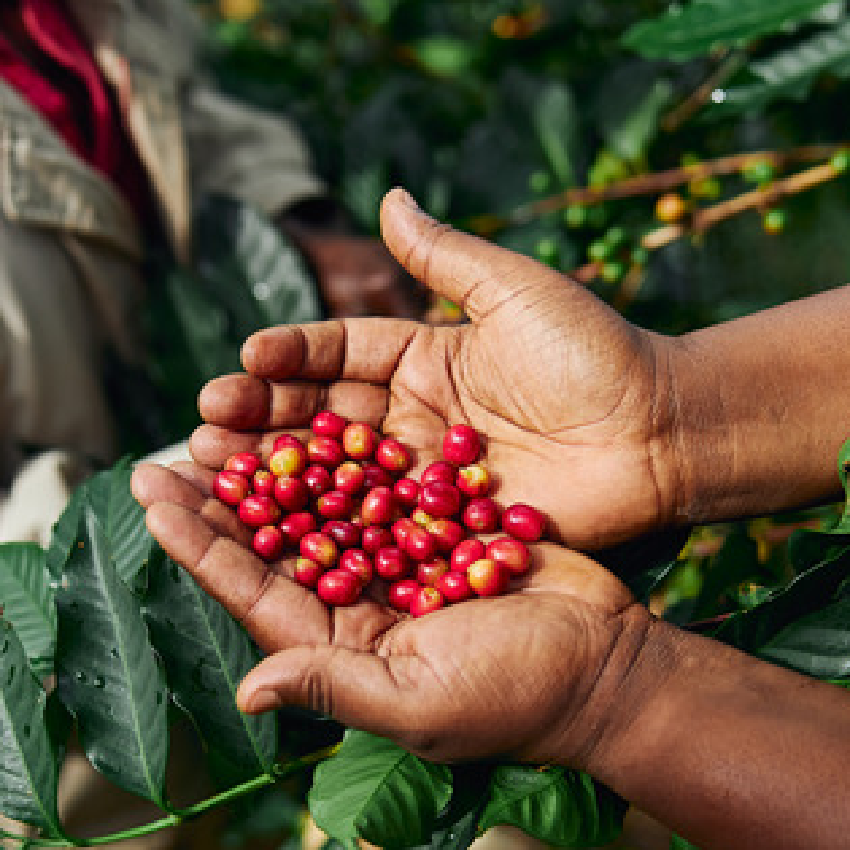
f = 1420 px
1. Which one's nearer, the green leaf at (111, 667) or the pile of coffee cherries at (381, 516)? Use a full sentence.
Between the pile of coffee cherries at (381, 516) and the green leaf at (111, 667), the nearer to the camera turns out to be the green leaf.
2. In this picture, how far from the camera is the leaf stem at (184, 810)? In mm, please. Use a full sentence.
The leaf stem at (184, 810) appears at a camera distance of 467 mm.
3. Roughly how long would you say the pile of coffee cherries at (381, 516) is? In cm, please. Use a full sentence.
The longest side of the pile of coffee cherries at (381, 516) is approximately 13.1 cm.
